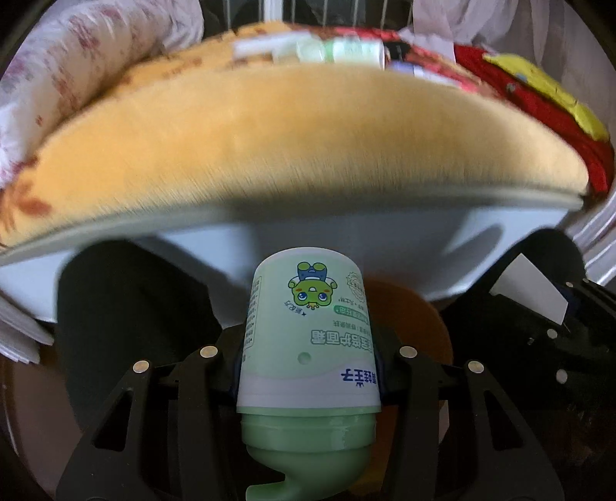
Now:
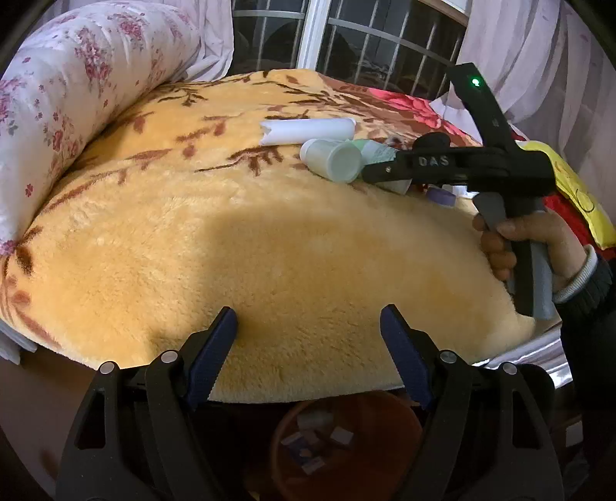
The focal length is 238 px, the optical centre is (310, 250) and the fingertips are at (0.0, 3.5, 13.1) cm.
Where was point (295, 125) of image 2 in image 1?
[259, 41]
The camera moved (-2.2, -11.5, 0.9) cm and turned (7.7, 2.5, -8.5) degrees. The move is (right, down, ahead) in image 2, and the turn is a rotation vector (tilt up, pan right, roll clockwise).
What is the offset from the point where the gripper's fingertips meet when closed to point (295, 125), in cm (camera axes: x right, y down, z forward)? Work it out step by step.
In image 1: (259, 41)
Lens distortion: too large to triangulate
Estimated depth: about 24.7 cm
Right of the camera: about -1.6 cm
Down from the camera: about -14.6 cm
Offset = (right, down, depth) - fingertips = (-1.6, -14.6, 24.7) - (0.0, 3.5, 13.1) = (-1.6, -18.1, 11.6) cm
Between the fingers? no
